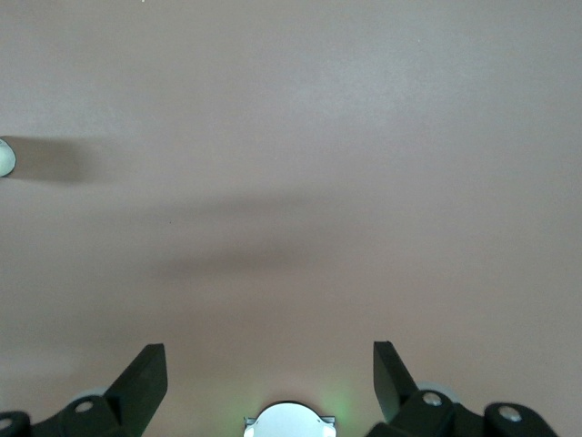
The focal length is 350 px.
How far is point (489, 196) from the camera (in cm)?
59.4
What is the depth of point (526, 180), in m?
0.584
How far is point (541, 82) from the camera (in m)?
0.547
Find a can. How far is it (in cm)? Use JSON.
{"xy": [5, 156], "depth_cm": 59.6}
